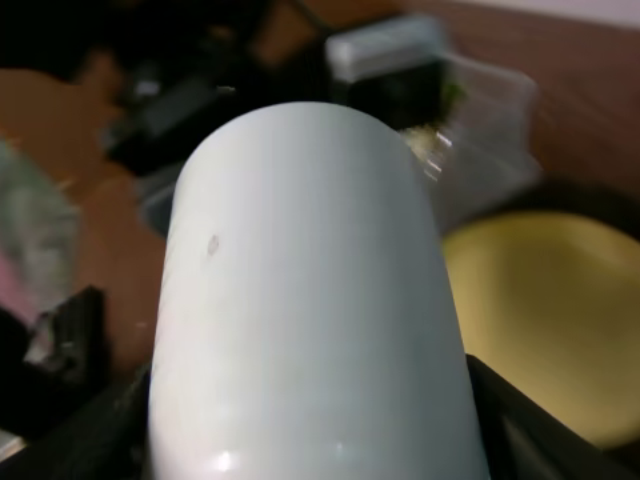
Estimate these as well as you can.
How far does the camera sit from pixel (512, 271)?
35.6 centimeters.
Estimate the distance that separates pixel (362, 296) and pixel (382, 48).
11.5 centimeters.
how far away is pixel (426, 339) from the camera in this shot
8.2 centimeters.
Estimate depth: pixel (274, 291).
7.9 centimeters.
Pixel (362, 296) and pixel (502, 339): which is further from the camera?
Pixel (502, 339).
